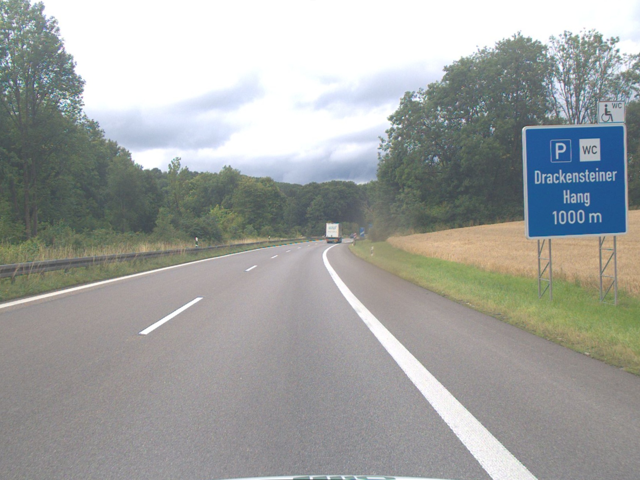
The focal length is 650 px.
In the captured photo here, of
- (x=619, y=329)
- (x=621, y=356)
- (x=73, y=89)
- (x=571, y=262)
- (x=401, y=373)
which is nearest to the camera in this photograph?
(x=401, y=373)

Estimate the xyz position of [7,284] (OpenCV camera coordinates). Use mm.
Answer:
(-7633, 1024, 15648)

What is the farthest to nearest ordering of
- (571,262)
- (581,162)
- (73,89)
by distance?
(73,89) > (571,262) > (581,162)

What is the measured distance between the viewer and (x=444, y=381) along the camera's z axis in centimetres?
706

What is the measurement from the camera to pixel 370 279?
2398cm

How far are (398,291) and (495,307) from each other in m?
4.88

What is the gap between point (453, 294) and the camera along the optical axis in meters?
17.8

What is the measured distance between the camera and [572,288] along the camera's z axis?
2233 cm

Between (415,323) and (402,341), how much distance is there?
2.03 meters

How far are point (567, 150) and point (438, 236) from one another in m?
50.1

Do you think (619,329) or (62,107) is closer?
(619,329)

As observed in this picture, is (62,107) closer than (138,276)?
No

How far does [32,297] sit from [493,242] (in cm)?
3908

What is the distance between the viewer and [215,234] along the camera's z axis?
6250cm

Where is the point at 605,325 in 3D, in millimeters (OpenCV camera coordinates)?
(4511, 1294, 10286)

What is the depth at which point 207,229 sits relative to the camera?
194 feet

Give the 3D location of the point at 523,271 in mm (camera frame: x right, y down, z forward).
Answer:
(9424, 1372, 30027)

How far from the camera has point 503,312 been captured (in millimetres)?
13814

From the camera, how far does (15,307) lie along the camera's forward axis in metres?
13.5

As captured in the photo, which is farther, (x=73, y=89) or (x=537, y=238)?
(x=73, y=89)

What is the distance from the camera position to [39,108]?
5877 centimetres

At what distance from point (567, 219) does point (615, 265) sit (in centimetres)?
918

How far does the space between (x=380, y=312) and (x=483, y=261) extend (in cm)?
2405
